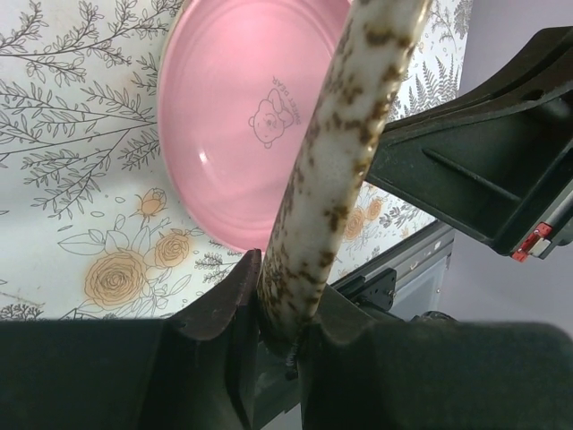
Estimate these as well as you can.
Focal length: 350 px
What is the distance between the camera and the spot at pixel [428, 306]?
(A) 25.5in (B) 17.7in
A
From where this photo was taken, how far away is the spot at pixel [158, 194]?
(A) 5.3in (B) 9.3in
B
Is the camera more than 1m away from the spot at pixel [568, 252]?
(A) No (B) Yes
A
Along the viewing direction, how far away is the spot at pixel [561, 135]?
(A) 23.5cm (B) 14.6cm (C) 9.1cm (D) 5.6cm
B
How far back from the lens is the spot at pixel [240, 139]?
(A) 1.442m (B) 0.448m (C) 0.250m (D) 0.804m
C
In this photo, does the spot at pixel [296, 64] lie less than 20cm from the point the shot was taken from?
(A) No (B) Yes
A
